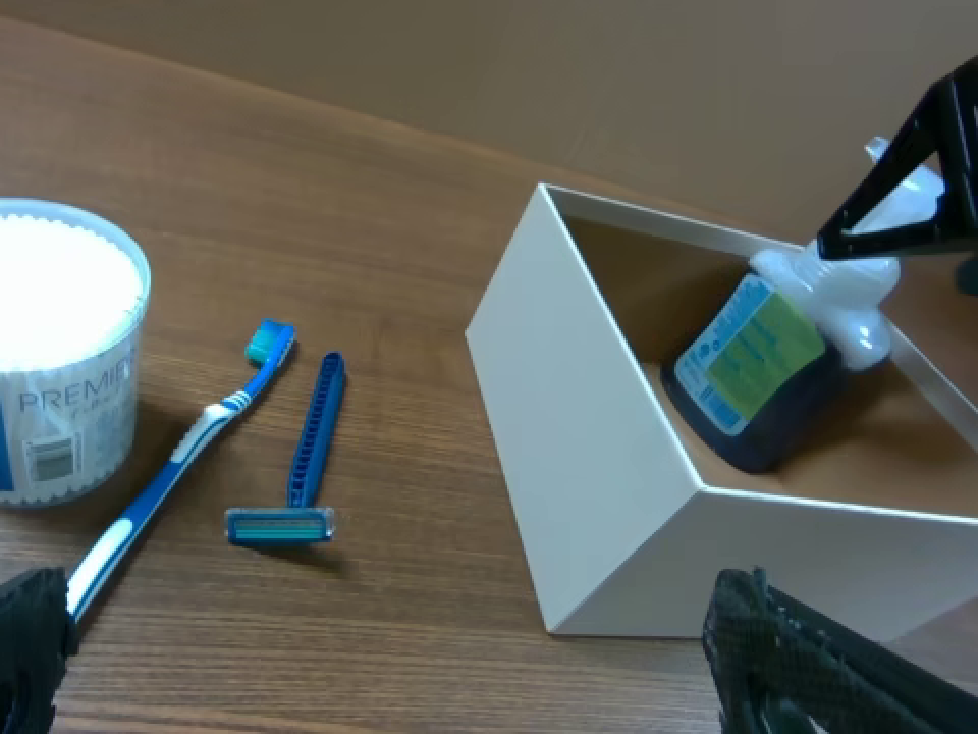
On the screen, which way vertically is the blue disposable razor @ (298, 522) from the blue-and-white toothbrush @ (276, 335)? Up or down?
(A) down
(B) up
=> (A)
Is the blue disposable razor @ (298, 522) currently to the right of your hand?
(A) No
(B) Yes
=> (A)
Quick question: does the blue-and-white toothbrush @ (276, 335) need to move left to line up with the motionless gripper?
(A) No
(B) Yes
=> (A)
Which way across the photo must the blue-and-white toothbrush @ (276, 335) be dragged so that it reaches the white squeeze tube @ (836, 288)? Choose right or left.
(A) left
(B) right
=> (B)
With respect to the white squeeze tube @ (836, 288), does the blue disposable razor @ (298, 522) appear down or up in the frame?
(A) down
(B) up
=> (A)
